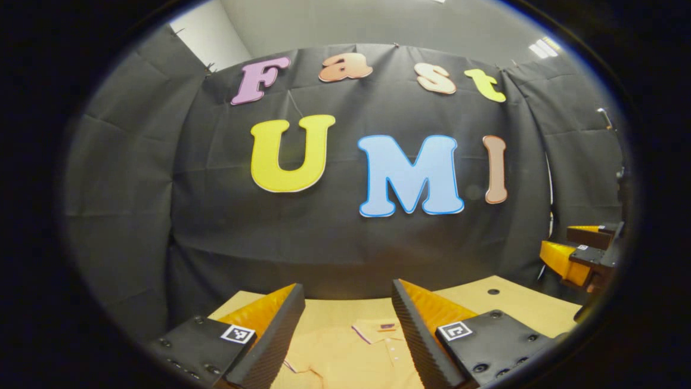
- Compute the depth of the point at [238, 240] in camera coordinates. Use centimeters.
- 64.8 cm.
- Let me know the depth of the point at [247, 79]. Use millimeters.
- 769 mm.
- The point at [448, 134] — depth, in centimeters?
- 67.8 cm.
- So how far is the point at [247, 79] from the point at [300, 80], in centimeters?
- 34.2 cm.
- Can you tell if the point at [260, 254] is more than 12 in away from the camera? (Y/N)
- Y.
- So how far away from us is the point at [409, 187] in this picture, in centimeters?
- 65.1 cm.
